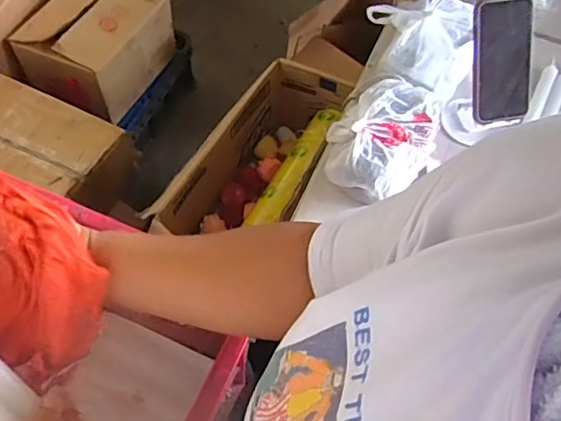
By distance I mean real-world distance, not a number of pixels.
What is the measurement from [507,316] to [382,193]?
0.51m

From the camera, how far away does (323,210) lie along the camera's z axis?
2.440 feet

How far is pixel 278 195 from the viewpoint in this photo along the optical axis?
3.424 feet

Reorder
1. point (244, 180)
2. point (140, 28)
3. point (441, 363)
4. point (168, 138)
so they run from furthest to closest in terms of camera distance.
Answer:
point (168, 138), point (140, 28), point (244, 180), point (441, 363)

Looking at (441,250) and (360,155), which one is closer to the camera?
(441,250)

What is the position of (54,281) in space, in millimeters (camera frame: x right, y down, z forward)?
(-170, 54, 409)

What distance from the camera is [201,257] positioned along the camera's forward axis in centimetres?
42.5

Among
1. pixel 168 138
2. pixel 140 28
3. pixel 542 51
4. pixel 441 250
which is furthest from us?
pixel 168 138

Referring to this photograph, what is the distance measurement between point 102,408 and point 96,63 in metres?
0.96

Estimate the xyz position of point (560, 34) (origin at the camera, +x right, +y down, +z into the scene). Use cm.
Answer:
(47.1, -29.6, 93.0)

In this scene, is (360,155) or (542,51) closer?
(360,155)

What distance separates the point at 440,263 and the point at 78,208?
0.44 meters

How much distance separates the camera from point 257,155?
1.25 meters

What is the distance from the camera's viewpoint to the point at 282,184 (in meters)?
1.07

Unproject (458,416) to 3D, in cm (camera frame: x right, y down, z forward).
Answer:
(6.6, 7.7, 20.3)

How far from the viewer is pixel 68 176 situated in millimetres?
1157

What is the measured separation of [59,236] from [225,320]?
14.0 cm

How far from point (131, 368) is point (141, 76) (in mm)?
988

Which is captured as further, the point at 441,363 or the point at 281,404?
the point at 281,404

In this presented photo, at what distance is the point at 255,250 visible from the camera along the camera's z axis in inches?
16.57

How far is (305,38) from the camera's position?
5.149ft

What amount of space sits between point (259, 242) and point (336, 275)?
0.08m

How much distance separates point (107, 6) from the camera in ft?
4.65
